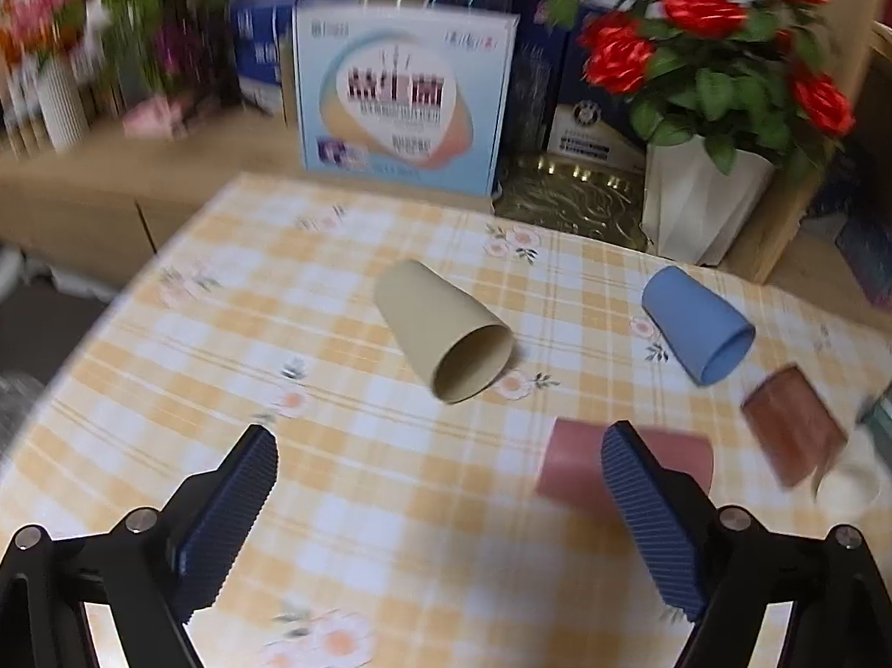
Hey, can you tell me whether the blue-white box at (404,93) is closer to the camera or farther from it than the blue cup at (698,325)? Farther
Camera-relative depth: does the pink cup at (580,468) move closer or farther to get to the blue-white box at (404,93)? Farther
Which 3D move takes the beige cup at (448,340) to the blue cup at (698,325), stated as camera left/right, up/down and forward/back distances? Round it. Right: 0.22 m; up: 0.00 m; forward: 0.05 m
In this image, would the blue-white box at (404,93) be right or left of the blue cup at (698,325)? Left
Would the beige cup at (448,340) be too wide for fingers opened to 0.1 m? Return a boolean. False
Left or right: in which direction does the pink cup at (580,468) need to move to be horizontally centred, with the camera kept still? Left
